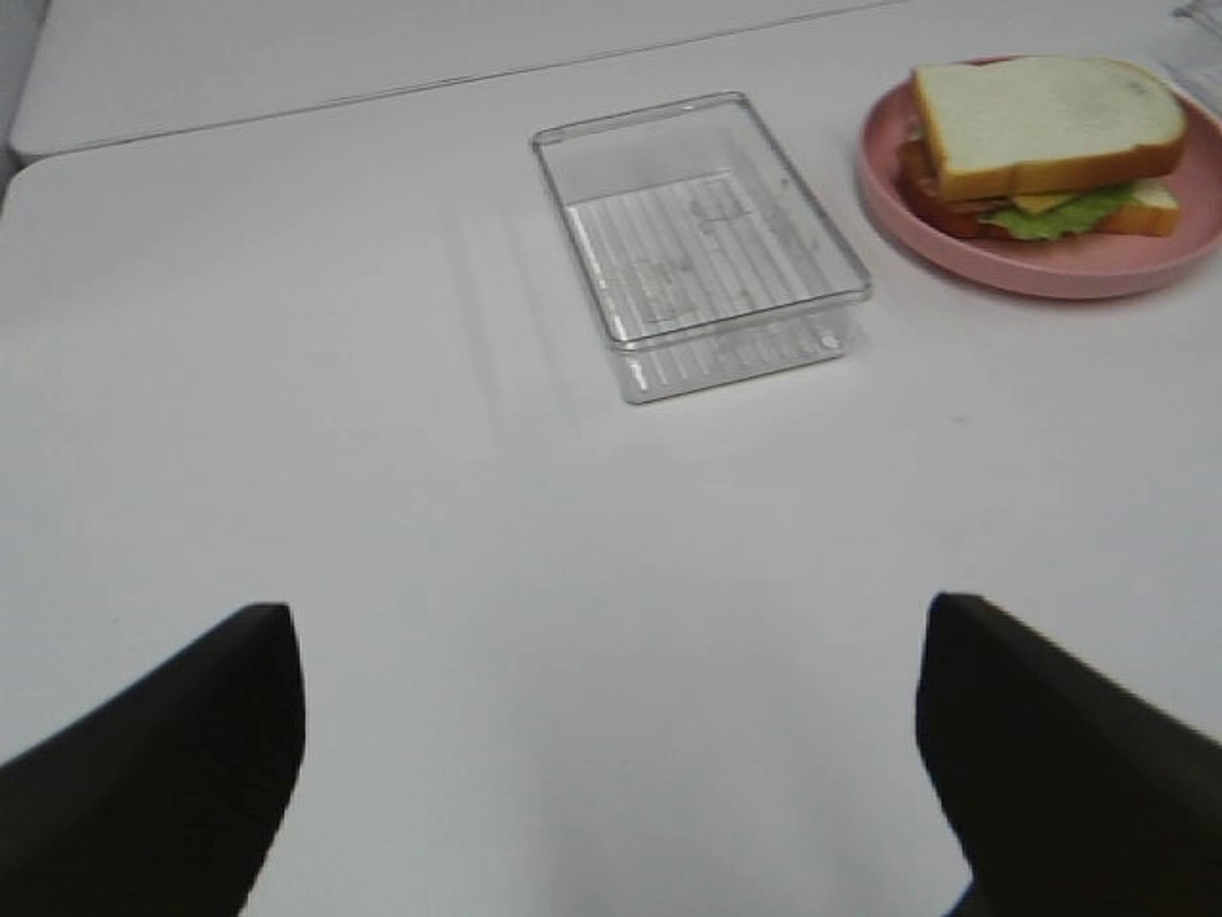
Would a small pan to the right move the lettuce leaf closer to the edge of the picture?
no

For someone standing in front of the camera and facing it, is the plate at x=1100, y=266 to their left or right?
left

